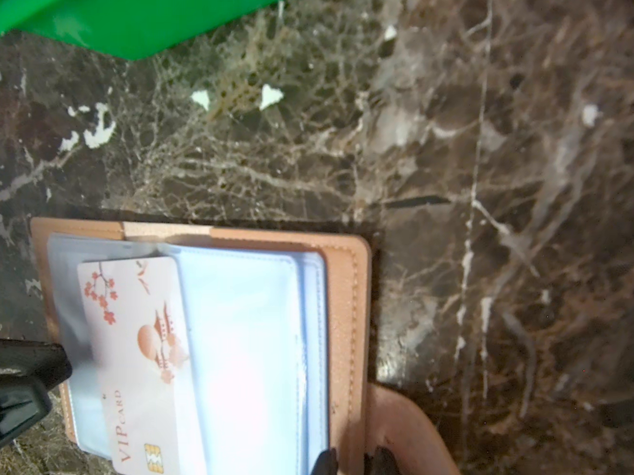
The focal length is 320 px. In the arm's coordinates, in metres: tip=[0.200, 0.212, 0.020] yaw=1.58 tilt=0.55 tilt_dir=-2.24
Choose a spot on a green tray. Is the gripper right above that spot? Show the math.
Green tray: pixel (126, 21)
Spot straight below the gripper: (352, 463)
Offset right in the image ≈ -0.058 m
Offset up in the image ≈ 0.118 m
Image right, in the arm's axes = (cos(yaw), sin(yaw)) = (cos(1.58), sin(1.58)) = (-0.009, 1.000)
Image up, in the arm's axes = (-sin(yaw), cos(yaw)) = (-1.000, -0.009)
Move = offset right × image right + offset up × image up = -0.058 × (-0.009, 1.000) + 0.118 × (-1.000, -0.009) = (-0.117, -0.059) m
New position = tip + move = (0.200, 0.212) + (-0.117, -0.059) = (0.083, 0.153) m
Distance to move = √((-0.117)² + (-0.059)²) = 0.131 m
Lined up (within 0.02 m)? 0.131 ≥ 0.02, so no
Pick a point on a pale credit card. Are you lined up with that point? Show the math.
Pale credit card: pixel (129, 290)
Spot straight below the gripper: (352, 463)
Offset right in the image ≈ -0.088 m
Offset up in the image ≈ 0.045 m
Image right, in the arm's axes = (cos(yaw), sin(yaw)) = (cos(1.58), sin(1.58)) = (-0.009, 1.000)
Image up, in the arm's axes = (-sin(yaw), cos(yaw)) = (-1.000, -0.009)
Move = offset right × image right + offset up × image up = -0.088 × (-0.009, 1.000) + 0.045 × (-1.000, -0.009) = (-0.044, -0.088) m
New position = tip + move = (0.200, 0.212) + (-0.044, -0.088) = (0.156, 0.124) m
Distance to move = √((-0.044)² + (-0.088)²) = 0.098 m
Lined up (within 0.02 m)? 0.098 ≥ 0.02, so no
